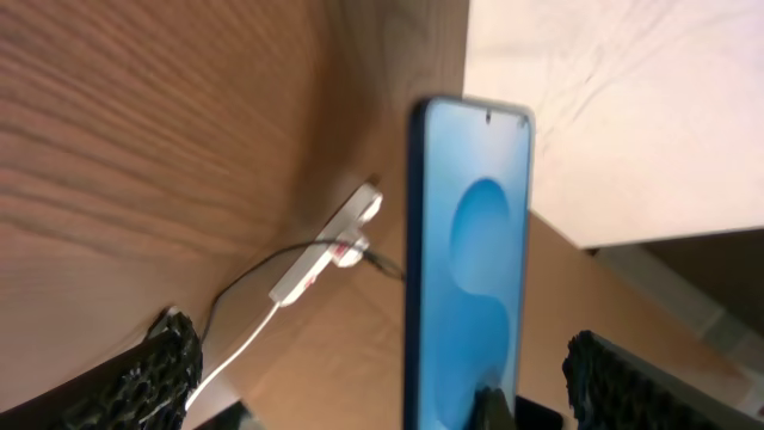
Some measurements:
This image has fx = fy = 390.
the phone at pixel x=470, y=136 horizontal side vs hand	Right
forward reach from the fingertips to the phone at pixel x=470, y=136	2 in
